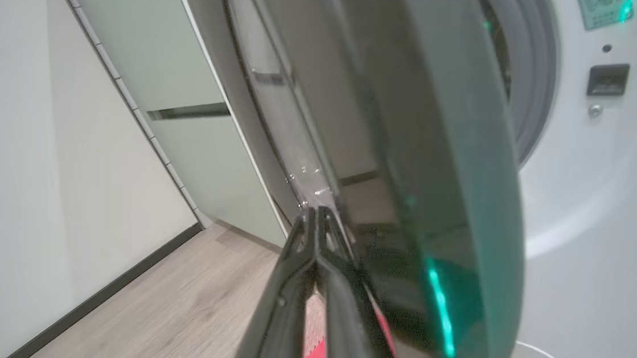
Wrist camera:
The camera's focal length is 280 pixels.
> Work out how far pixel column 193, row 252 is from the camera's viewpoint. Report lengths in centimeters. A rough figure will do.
105 centimeters
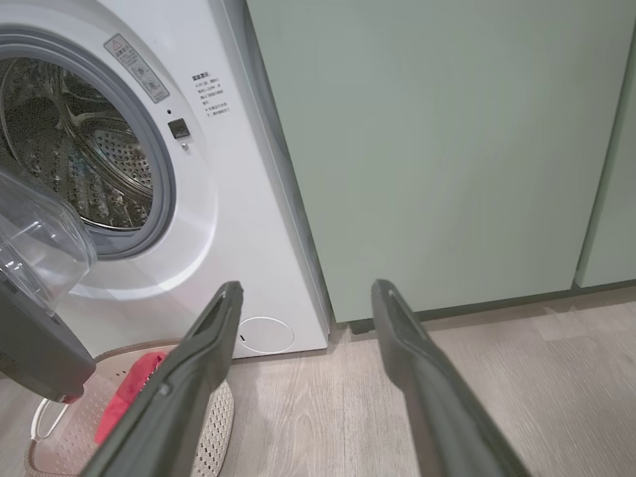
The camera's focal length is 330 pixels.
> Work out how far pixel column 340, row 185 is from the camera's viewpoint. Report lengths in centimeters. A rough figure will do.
47 centimeters
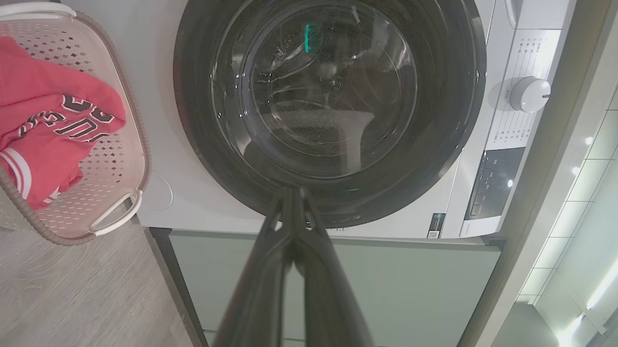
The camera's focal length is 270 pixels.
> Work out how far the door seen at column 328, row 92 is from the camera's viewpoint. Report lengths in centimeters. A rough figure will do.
50 centimeters
